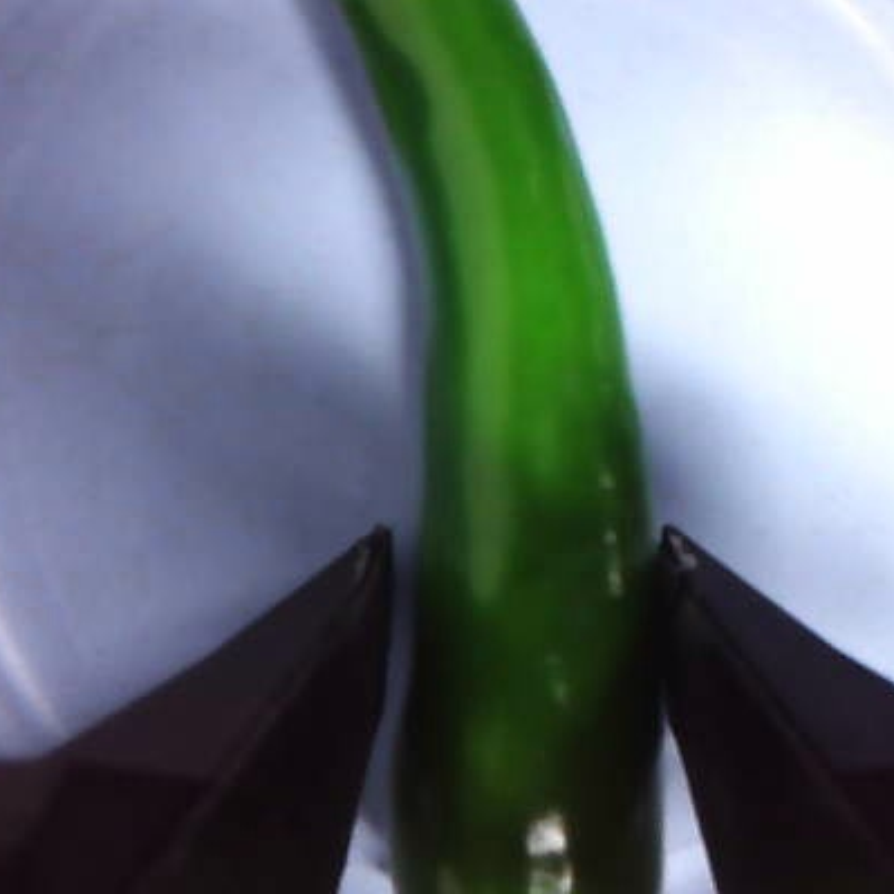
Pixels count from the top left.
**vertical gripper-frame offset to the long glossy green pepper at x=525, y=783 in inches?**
Shift 0.5 inches down to line up.

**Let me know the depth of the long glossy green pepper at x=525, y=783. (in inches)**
Looks like 4.4 inches.

